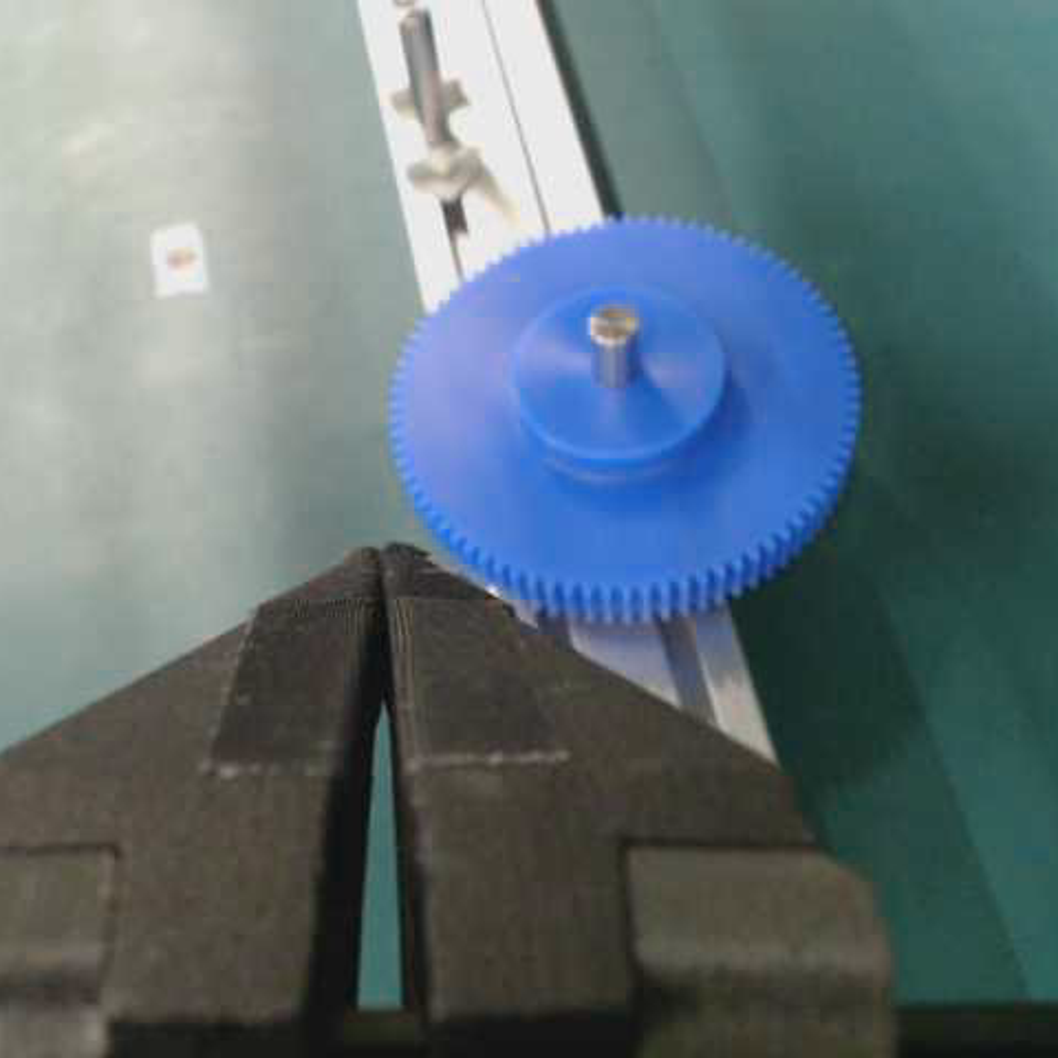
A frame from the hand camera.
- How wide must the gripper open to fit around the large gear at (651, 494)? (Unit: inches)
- Around 4.7 inches.
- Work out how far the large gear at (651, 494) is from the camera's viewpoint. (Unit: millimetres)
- Around 357 millimetres.
